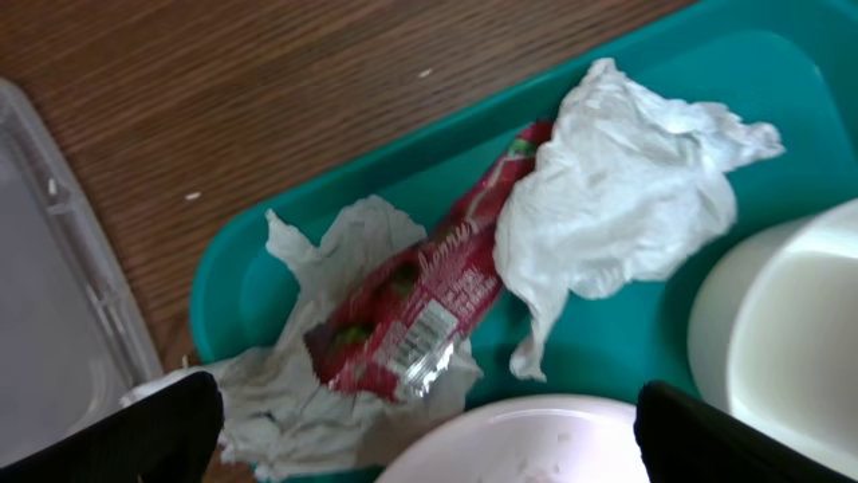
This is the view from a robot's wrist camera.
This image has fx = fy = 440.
**Which one, up or down in the camera frame, makes the tool point straight at the teal tray located at column 751, row 54?**
up

**What is the current distance between the fingertips and the red wrapper located at column 428, row 307? No need to be exact.**
54 millimetres

**The teal tray located at column 751, row 54: left or right of the hand?**
right

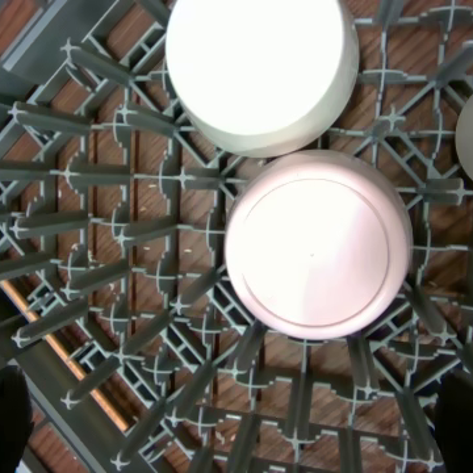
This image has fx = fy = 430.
**Which one, up or down in the camera frame, makes the tool point straight at the upturned white bowl located at column 262, row 66?**
up

**What is the current distance between the fingertips and the upturned pink bowl located at column 315, row 243? No need to be exact.**
146 millimetres

**The upturned white bowl located at column 262, row 66: left or right of the hand?**
right

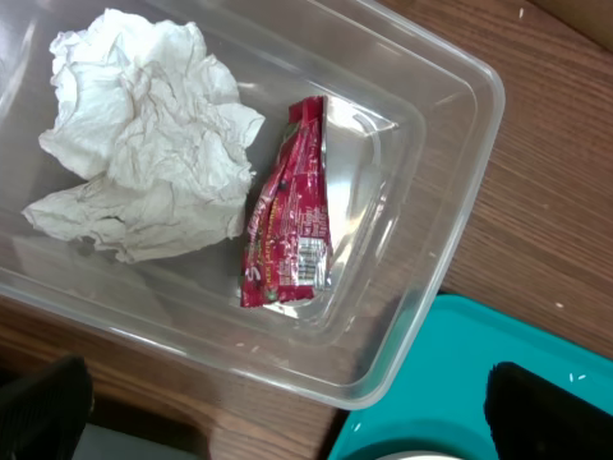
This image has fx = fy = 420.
**Which one, up or down in the camera frame, makes the tool point straight at the crumpled napkin located at column 142, row 128?**
up

**What is the current distance between the fingertips and the red wrapper located at column 289, row 206? No need to be exact.**
175 millimetres

**The crumpled napkin located at column 142, row 128: left or right of the hand?**
left

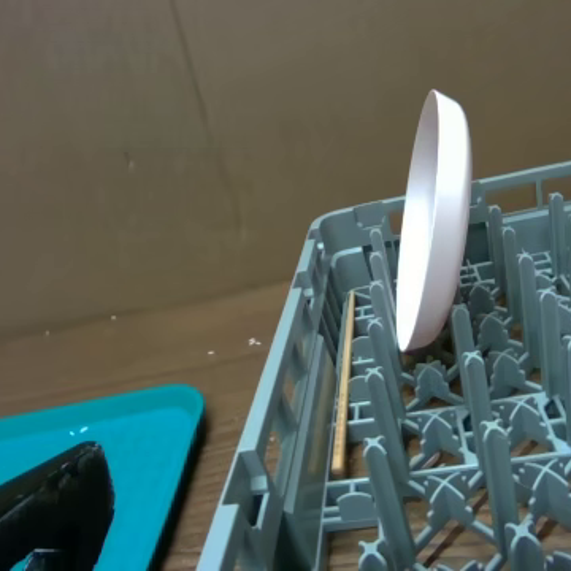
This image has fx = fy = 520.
**What is the current distance between the fingertips and the thin wooden stick located at column 344, row 381? No need to be exact.**
299 millimetres

